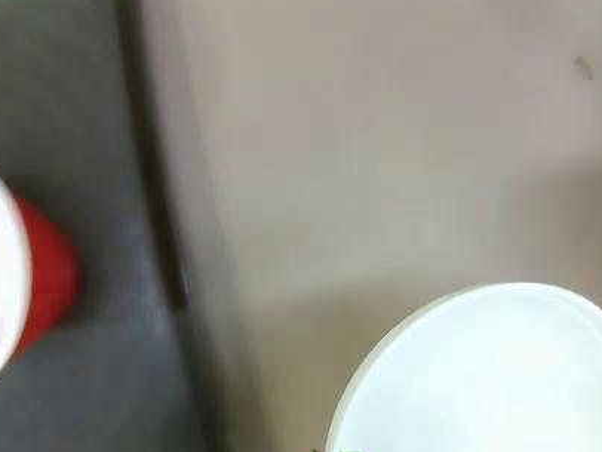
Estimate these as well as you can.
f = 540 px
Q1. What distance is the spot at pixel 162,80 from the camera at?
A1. 276 mm

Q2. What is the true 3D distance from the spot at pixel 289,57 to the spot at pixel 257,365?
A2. 170 mm

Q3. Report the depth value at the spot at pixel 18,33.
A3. 265 mm

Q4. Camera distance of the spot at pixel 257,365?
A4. 282 mm

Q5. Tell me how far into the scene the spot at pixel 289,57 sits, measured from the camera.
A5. 289 mm

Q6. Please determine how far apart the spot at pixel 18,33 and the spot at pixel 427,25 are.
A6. 238 mm

